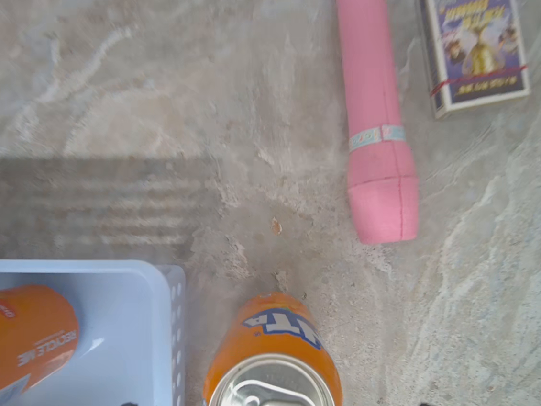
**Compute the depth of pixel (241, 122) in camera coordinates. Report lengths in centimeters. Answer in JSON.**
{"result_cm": 25.4}

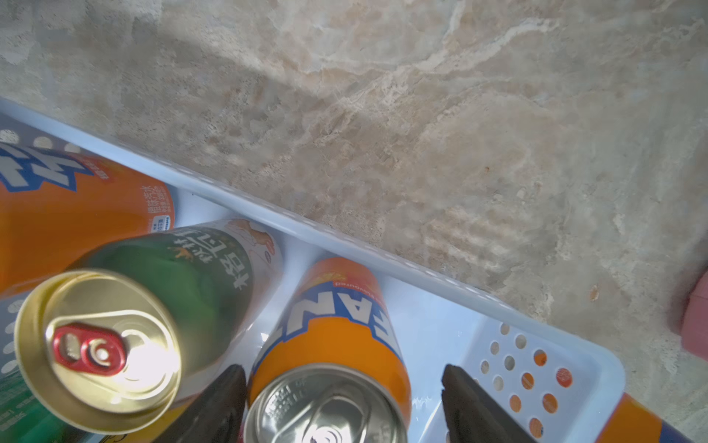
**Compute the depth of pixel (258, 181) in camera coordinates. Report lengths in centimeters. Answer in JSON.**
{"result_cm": 18.9}

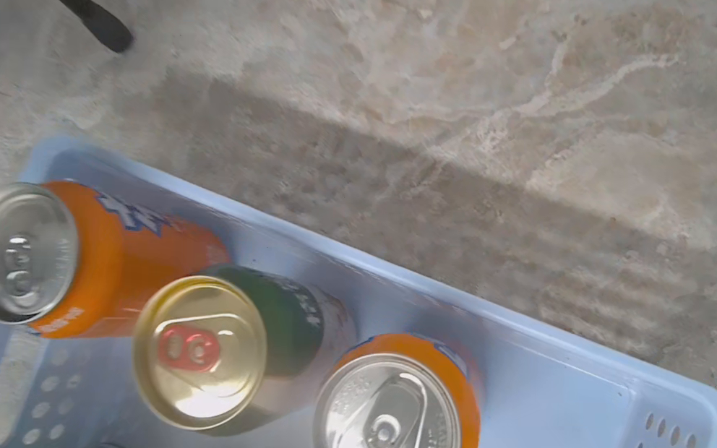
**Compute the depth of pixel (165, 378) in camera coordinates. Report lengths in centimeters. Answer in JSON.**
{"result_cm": 20.2}

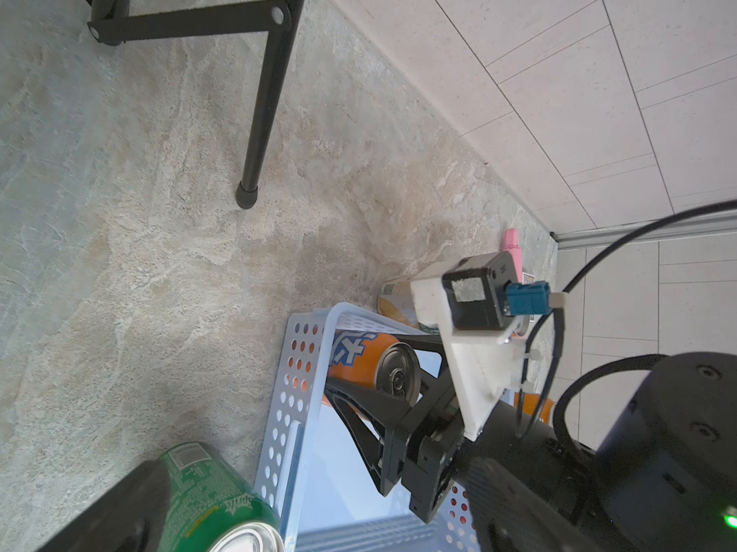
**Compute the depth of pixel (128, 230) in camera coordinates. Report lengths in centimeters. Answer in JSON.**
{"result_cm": 21.3}

